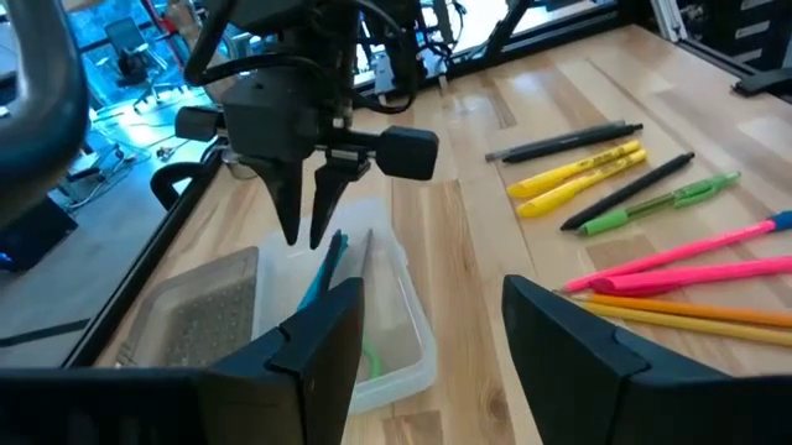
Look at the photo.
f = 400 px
Tell me whether the jaws would still fall short of the orange pencil once pushed 8.1 cm along their axis.
A) Yes B) No
Answer: A
What's the horizontal offset of the orange pencil from the tool tip in this view?
A) 20.2 cm to the left B) 20.2 cm to the right
Answer: B
I want to point straight at the orange pencil. In my camera view, up or down?
A) up B) down
Answer: B
